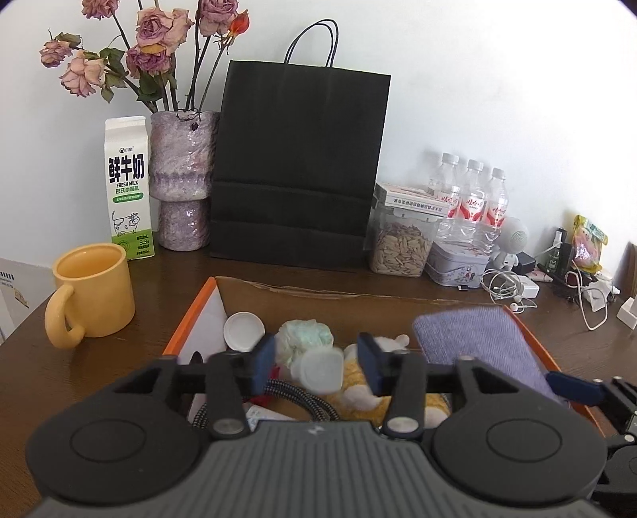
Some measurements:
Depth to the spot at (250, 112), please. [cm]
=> 40.1
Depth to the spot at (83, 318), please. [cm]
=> 24.0
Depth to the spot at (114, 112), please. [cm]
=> 45.9
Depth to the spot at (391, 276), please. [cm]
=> 50.4
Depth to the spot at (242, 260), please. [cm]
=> 48.7
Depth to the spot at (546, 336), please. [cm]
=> 37.0
